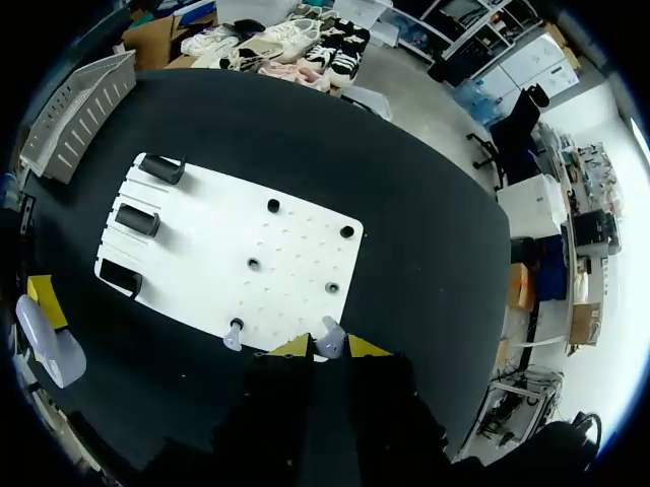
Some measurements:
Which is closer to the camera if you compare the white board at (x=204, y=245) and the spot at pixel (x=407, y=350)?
the white board at (x=204, y=245)
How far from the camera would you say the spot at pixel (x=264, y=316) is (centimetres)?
19.4 centimetres
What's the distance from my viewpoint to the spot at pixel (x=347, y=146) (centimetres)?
25.6 centimetres
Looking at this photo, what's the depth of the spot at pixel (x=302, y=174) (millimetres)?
232 millimetres
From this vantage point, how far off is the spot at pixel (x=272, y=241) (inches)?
8.1 inches
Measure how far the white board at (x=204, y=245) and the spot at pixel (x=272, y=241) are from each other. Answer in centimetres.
6.9 centimetres
